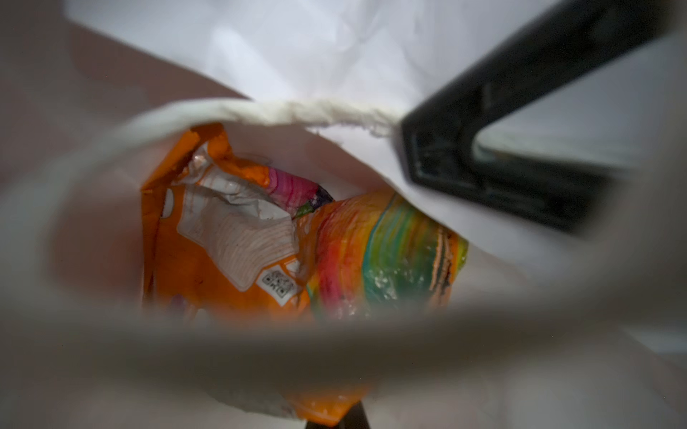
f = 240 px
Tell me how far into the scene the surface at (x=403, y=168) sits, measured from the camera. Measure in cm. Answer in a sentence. The camera sees the surface at (x=403, y=168) at a depth of 6.4 centimetres.
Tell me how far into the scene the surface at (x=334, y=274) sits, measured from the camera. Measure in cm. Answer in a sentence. The camera sees the surface at (x=334, y=274) at a depth of 8.3 centimetres.
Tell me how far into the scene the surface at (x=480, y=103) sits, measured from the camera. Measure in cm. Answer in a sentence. The camera sees the surface at (x=480, y=103) at a depth of 5.1 centimetres.
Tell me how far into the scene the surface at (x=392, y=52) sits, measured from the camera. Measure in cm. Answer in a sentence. The camera sees the surface at (x=392, y=52) at a depth of 6.0 centimetres.
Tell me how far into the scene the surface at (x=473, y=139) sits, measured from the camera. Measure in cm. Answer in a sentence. The camera sees the surface at (x=473, y=139) at a depth of 5.3 centimetres.
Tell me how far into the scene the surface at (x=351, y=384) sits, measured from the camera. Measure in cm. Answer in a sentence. The camera sees the surface at (x=351, y=384) at a depth of 8.1 centimetres.
